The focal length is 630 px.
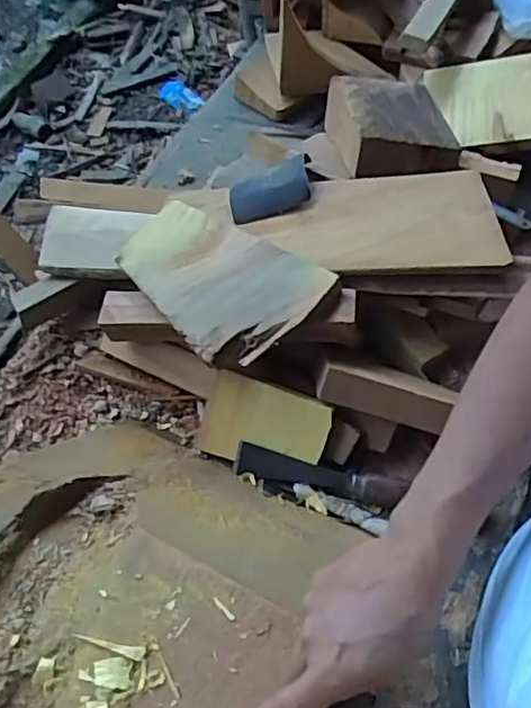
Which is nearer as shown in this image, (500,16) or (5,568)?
(5,568)

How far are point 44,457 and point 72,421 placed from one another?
0.609 ft

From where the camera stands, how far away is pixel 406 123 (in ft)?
2.628

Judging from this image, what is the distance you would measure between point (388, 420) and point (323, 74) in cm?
62.4

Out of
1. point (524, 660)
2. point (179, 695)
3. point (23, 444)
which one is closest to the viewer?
point (524, 660)

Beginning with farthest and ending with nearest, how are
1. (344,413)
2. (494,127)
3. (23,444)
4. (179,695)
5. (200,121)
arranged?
1. (200,121)
2. (494,127)
3. (23,444)
4. (344,413)
5. (179,695)

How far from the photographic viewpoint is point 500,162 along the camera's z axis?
854 mm

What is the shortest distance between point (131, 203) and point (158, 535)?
19.84 inches

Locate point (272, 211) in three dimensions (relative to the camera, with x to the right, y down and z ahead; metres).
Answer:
(0.009, -0.172, 0.762)

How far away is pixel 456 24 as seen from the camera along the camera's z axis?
1070 mm

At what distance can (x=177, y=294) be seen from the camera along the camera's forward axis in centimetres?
68.8

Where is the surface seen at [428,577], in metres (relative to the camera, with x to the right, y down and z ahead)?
(0.097, 0.134, 0.380)

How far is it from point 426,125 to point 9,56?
74.14 inches

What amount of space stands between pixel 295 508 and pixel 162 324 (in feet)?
0.805

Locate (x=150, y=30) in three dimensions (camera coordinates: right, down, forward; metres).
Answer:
(-0.380, -1.063, 2.073)

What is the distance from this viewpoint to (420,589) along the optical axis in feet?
1.246

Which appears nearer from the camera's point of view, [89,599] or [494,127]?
[89,599]

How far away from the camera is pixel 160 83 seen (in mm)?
2000

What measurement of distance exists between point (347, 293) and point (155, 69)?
163.1 centimetres

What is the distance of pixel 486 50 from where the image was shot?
104.9 centimetres

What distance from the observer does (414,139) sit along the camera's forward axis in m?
0.791

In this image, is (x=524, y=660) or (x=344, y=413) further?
(x=344, y=413)

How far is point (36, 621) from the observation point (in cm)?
49.7
